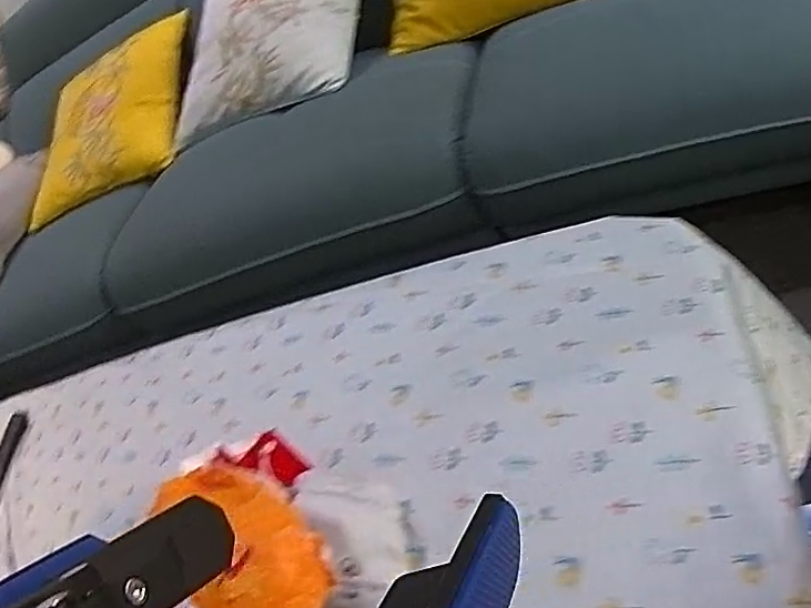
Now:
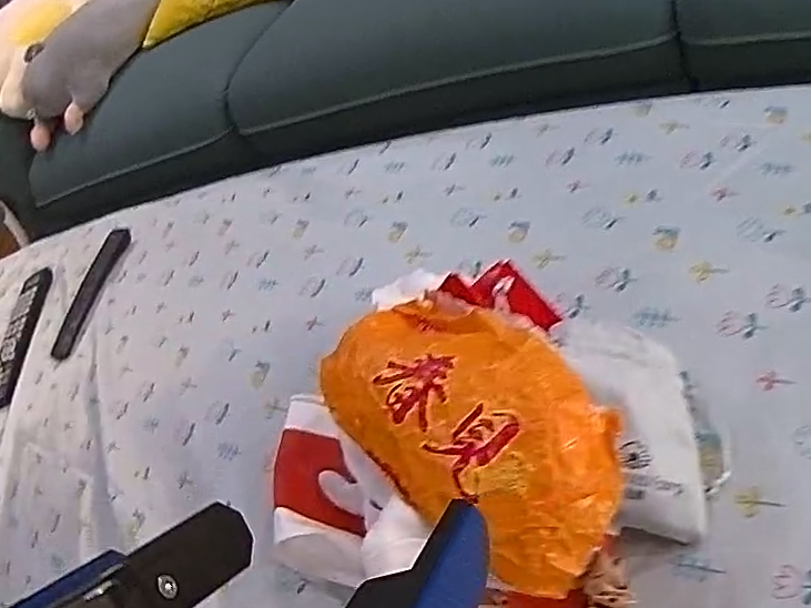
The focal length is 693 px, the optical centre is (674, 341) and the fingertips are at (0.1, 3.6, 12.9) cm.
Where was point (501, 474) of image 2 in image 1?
[245, 582]
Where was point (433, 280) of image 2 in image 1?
[216, 450]
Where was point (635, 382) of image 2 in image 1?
[353, 513]
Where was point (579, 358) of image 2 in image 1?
[307, 499]
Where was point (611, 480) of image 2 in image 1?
[320, 584]
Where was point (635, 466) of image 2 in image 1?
[349, 575]
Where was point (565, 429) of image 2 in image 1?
[283, 549]
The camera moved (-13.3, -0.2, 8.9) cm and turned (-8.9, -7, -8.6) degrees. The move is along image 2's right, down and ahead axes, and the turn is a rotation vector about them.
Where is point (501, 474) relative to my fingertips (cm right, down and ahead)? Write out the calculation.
In image 1: (245, 582)
Lens distortion: too large to triangulate
Depth ≈ 23.6 cm
Right of the camera ≈ -6.1 cm
Down from the camera ≈ 4.7 cm
Offset = (right, down, depth) - fingertips = (-6.1, 4.7, 23.6) - (0.1, 3.6, 12.9) = (-6.2, 1.1, 10.7) cm
Would the fingertips close on that exact spot? no
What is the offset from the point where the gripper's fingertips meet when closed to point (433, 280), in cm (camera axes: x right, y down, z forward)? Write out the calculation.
In image 1: (216, 450)
Lens distortion: too large to triangulate
Depth ≈ 34.2 cm
Right of the camera ≈ -12.5 cm
Down from the camera ≈ -3.2 cm
Offset = (right, down, depth) - fingertips = (-12.5, -3.2, 34.2) - (0.1, 3.6, 12.9) = (-12.6, -6.8, 21.3) cm
Would the fingertips close on that exact spot? no
